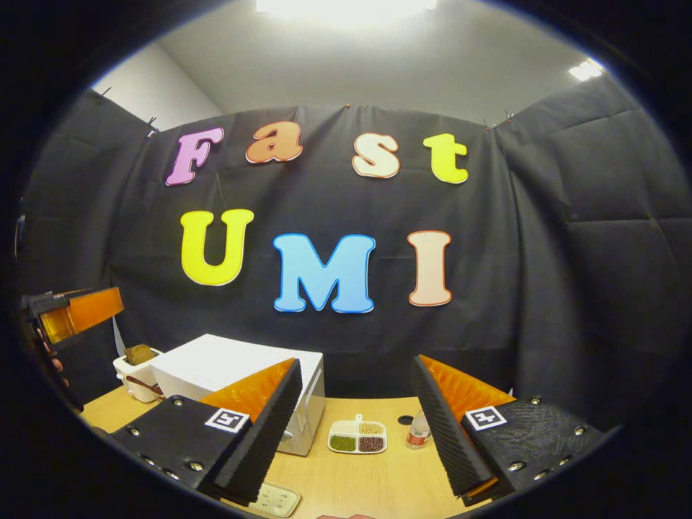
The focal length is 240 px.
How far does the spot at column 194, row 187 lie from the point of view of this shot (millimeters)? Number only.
751
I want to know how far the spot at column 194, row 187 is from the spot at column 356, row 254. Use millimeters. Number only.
731
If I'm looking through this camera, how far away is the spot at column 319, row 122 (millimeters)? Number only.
795
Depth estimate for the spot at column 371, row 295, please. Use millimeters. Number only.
757
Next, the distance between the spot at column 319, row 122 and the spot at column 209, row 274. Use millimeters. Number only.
813
